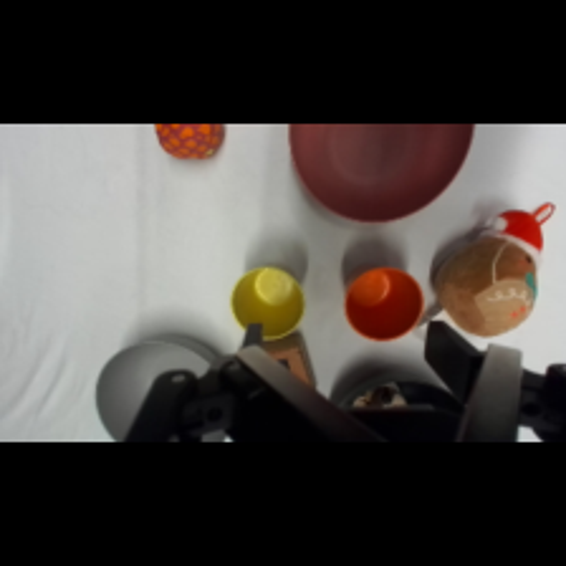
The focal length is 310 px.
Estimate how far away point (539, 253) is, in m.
0.318
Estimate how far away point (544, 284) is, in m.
0.371
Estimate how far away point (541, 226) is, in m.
0.358
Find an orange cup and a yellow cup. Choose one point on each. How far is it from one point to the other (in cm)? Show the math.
Orange cup: pixel (382, 304), depth ~ 38.1 cm
Yellow cup: pixel (269, 296), depth ~ 39.5 cm
Offset in the image plane ~ 14.3 cm
Depth offset = 39.5 - 38.1 = 1.4 cm
Total distance = sqrt(offset in the image plane**2 + depth offset**2) = sqrt(14.3**2 + 1.4**2) = 14.4 cm
